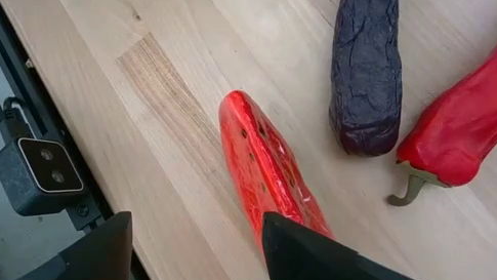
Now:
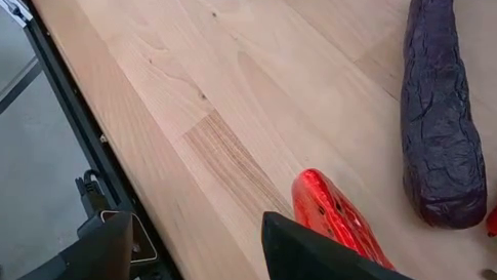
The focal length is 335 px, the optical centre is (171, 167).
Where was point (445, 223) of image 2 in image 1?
[361, 149]
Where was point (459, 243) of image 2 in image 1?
[372, 171]
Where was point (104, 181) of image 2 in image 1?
[29, 110]
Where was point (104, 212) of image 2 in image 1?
[22, 139]
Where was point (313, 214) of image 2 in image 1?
[237, 139]
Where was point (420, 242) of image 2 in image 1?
[338, 170]
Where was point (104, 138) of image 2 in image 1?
[29, 63]
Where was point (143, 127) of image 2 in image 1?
[72, 51]
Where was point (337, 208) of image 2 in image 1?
[260, 132]
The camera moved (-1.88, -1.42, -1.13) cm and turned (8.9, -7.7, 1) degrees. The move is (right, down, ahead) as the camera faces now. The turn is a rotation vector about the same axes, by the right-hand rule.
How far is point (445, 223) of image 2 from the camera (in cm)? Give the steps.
Match in image 1: (361, 149)
Lens distortion: small
Without the rotation = (361, 149) rotated by (-8.9, 7.7, -1) degrees = (427, 198)
Shift in y = 198 - 223 = -25 px
Pixels from centre = 198 - 167 = 31 px
Depth = (focal length * move down - pixels from centre * move ahead) / shift = (335 * (-1.42) - 31 * (-1.13)) / (-25) = (-475.7 - (-35.03)) / (-25) = -440.67 / (-25) = 17.6 cm
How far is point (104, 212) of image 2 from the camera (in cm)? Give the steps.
Match in image 1: (22, 139)
Lens distortion: small
Without the rotation = (22, 139) rotated by (-8.9, 7.7, -1) degrees = (73, 193)
Shift in x = 73 - 104 = -31 px
Pixels from centre = 73 - 171 = -98 px
Depth = (focal length * move right - pixels from centre * move ahead) / shift = (335 * (-1.88) - (-98) * (-1.13)) / (-31) = (-629.8 - 110.74) / (-31) = -740.54 / (-31) = 23.9 cm
